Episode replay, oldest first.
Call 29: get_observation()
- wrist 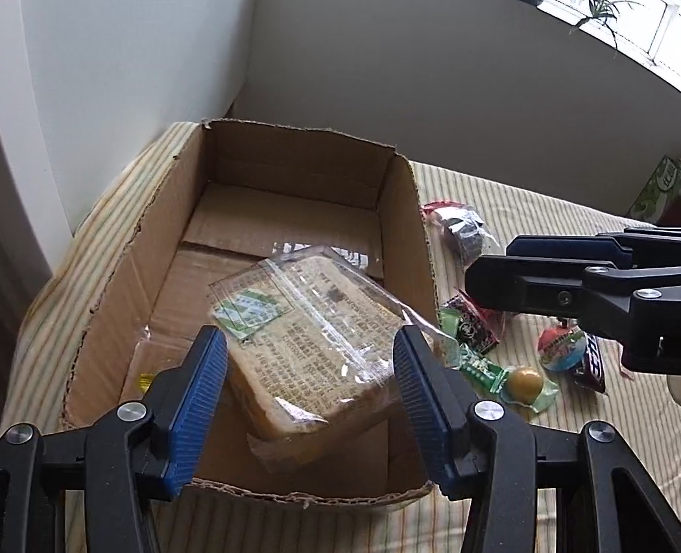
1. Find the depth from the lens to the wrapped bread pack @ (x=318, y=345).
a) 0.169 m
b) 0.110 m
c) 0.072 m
a)
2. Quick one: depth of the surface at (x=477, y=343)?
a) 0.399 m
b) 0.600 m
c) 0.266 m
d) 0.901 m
c)
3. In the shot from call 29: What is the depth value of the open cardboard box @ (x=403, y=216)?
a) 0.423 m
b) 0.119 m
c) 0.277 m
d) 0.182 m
c)
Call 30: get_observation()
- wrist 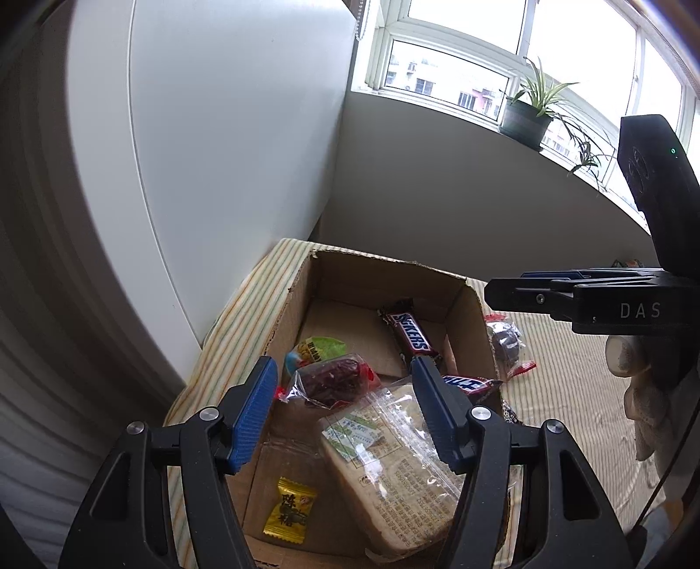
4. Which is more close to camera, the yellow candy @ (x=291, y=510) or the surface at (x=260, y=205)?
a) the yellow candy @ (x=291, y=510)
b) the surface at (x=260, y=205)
a)
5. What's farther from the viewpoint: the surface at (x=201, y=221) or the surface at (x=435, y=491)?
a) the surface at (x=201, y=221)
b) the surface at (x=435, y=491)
a)
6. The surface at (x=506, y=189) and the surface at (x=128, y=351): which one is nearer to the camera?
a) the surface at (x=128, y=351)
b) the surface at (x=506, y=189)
a)
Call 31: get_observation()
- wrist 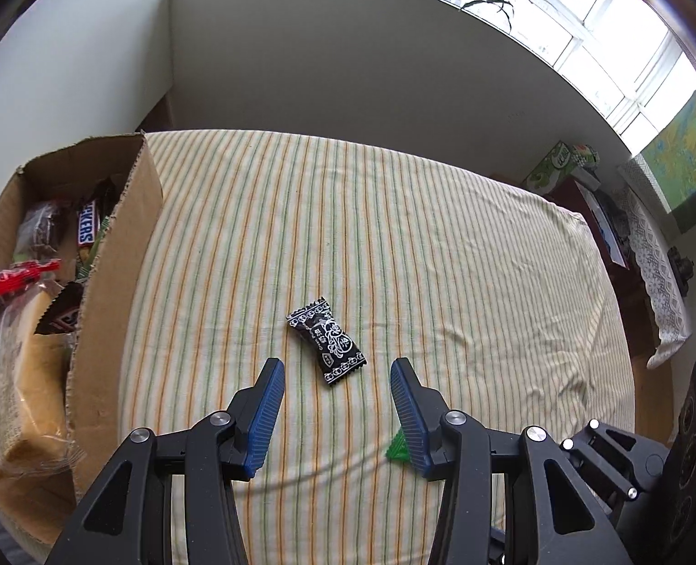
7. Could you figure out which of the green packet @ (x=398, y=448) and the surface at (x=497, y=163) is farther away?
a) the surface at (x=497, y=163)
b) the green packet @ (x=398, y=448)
a)
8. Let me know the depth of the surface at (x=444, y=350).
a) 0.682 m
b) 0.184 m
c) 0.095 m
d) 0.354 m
b)
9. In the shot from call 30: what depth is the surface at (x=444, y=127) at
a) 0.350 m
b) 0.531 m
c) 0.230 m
b)
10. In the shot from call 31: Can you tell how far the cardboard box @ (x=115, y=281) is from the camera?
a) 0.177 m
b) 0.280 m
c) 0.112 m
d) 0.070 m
c)
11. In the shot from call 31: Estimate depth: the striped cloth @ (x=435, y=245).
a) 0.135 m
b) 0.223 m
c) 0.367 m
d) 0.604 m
b)
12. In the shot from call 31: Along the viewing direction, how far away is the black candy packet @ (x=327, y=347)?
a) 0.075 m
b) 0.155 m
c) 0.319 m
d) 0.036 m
b)
